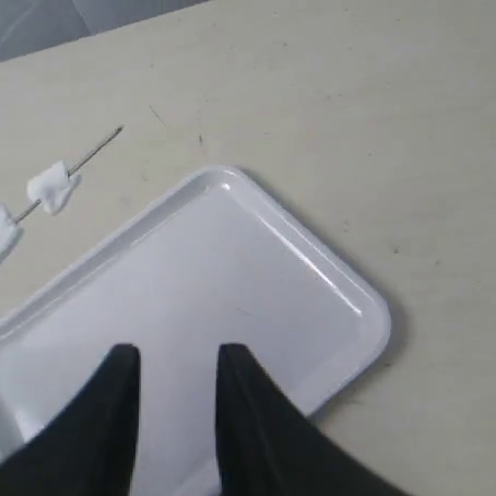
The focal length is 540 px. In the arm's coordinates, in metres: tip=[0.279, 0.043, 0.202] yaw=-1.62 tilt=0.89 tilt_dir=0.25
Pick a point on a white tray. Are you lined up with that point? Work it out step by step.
White tray: at (213, 267)
Going straight down, the gripper lands at: (303, 470)
Offset right in the picture ~ -0.053 m
Offset up in the picture ~ 0.138 m
Picture right, in the arm's axes = (cos(yaw), sin(yaw)) = (cos(-1.62), sin(-1.62)) = (-0.049, -0.999)
Picture up, in the arm's axes = (-sin(yaw), cos(yaw)) = (0.999, -0.049)
Move = offset right * picture right + offset up * picture up = -0.053 * (-0.049, -0.999) + 0.138 * (0.999, -0.049) = (0.140, 0.046) m
New position = tip + move = (0.279, 0.043) + (0.140, 0.046) = (0.419, 0.089) m
Length of the move = sqrt(0.140**2 + 0.046**2) = 0.147 m
Lined up (within 0.02 m)? 0.147 >= 0.02, so no
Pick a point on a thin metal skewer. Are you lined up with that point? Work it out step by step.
Thin metal skewer: at (104, 142)
Going straight down, the gripper lands at: (303, 470)
Offset right in the picture ~ -0.158 m
Offset up in the picture ~ 0.285 m
Picture right, in the arm's axes = (cos(yaw), sin(yaw)) = (cos(-1.62), sin(-1.62)) = (-0.049, -0.999)
Picture up, in the arm's axes = (-sin(yaw), cos(yaw)) = (0.999, -0.049)
Move = offset right * picture right + offset up * picture up = -0.158 * (-0.049, -0.999) + 0.285 * (0.999, -0.049) = (0.292, 0.144) m
New position = tip + move = (0.279, 0.043) + (0.292, 0.144) = (0.571, 0.187) m
Length of the move = sqrt(0.292**2 + 0.144**2) = 0.326 m
Lined up (within 0.02 m)? 0.326 >= 0.02, so no
